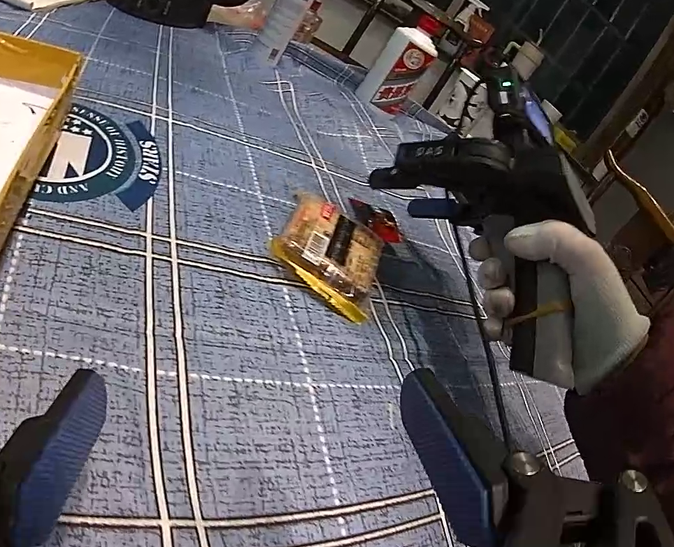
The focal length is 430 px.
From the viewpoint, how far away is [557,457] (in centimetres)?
31.8

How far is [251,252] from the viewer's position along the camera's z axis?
0.264 m

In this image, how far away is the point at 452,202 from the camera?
0.361 meters

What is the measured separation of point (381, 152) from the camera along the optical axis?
485 mm

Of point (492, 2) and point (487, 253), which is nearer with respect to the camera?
point (487, 253)

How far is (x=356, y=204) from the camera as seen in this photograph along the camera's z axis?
39.0 centimetres

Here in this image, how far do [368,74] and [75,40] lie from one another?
44.9 centimetres

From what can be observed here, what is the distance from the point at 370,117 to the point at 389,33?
1081 millimetres

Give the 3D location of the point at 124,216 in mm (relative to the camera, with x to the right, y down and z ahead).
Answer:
(-120, -32, 222)

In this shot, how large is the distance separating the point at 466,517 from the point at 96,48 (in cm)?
46.1

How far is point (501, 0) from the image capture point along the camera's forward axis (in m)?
1.366

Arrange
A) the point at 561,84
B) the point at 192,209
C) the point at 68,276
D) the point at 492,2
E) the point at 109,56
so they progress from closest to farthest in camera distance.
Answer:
the point at 68,276
the point at 192,209
the point at 109,56
the point at 492,2
the point at 561,84

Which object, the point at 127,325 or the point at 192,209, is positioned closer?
the point at 127,325

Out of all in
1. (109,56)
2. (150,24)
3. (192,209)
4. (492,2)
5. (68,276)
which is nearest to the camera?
(68,276)

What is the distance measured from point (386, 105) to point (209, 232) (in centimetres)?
48.7

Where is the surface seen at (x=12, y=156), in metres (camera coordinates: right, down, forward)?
(-0.187, -0.070, 0.193)

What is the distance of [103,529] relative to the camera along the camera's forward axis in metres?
0.117

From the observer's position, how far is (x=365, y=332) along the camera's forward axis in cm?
27.7

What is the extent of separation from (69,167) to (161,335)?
12.8cm

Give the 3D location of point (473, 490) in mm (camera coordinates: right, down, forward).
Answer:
(29, 43, 75)

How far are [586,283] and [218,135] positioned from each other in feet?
0.981

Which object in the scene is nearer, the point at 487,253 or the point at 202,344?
the point at 202,344

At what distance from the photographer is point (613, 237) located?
1050mm
